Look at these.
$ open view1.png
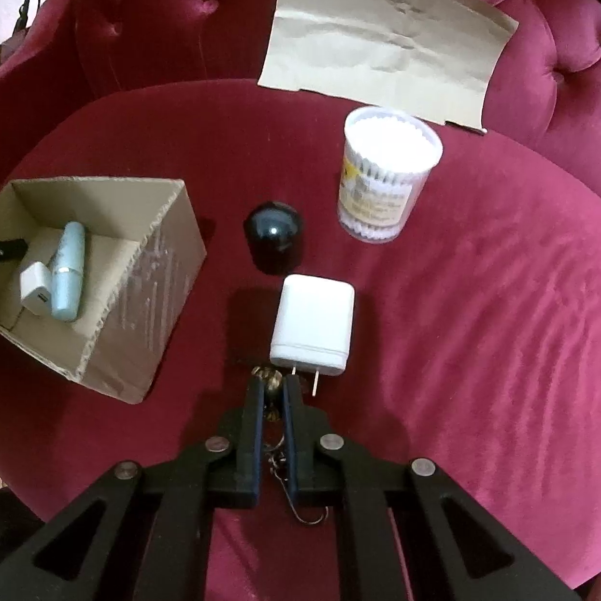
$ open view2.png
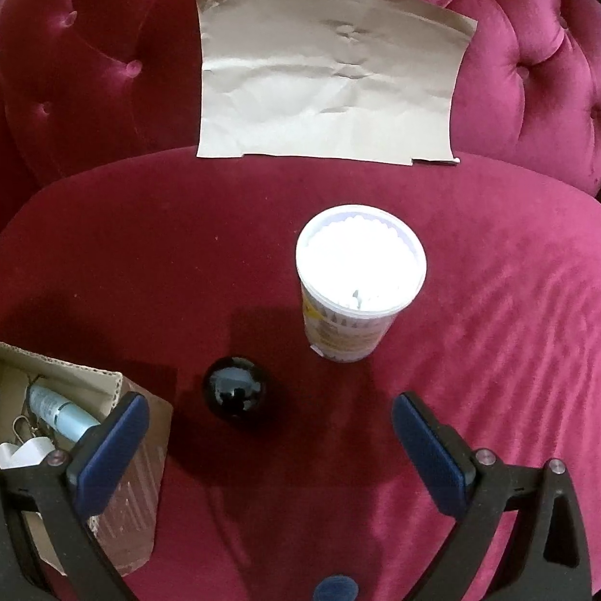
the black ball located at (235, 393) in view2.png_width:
0.033 m
